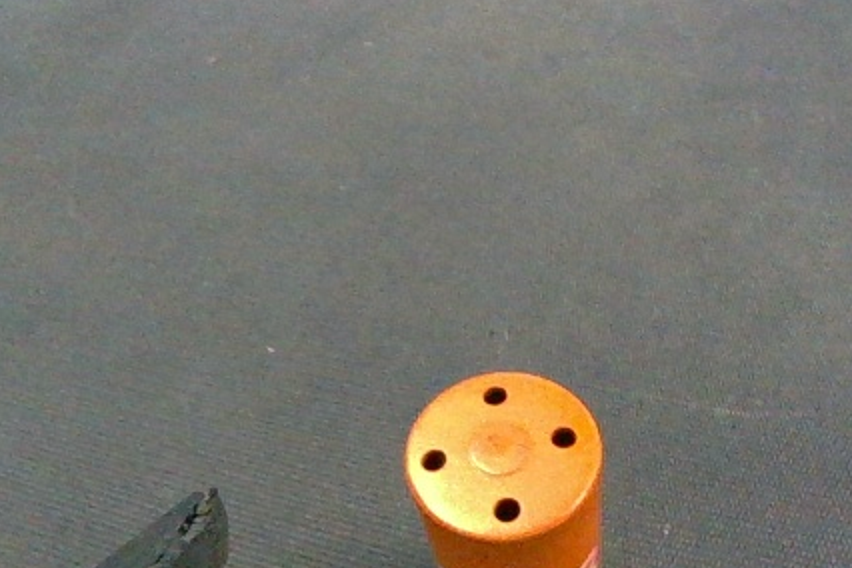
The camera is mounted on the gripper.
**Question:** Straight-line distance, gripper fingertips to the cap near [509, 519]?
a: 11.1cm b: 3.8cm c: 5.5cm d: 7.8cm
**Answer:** d

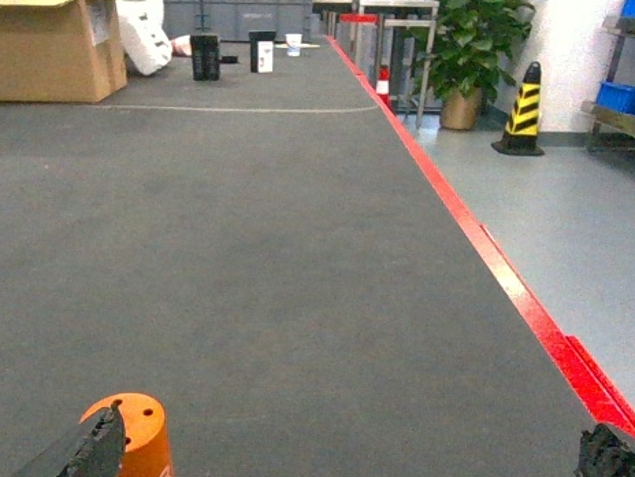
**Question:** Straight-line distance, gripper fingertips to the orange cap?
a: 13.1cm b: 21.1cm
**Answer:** b

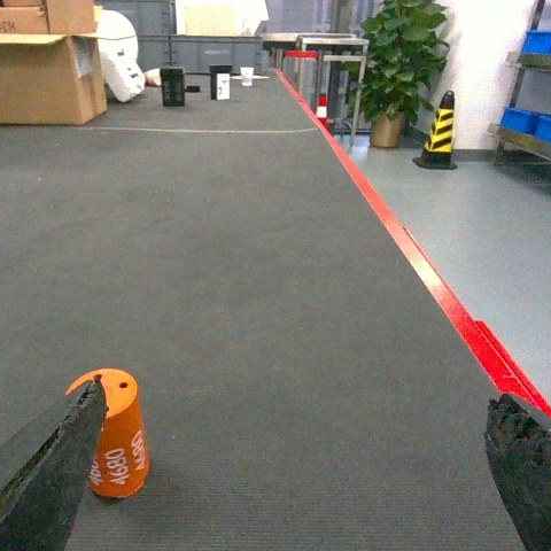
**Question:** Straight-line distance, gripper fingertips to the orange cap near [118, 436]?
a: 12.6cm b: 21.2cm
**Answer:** b

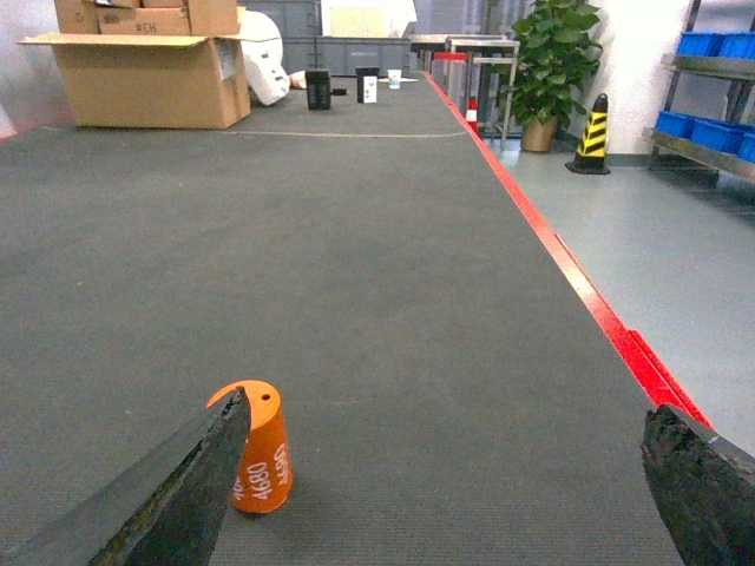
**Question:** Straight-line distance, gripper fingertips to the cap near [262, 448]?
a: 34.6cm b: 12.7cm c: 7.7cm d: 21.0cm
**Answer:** d

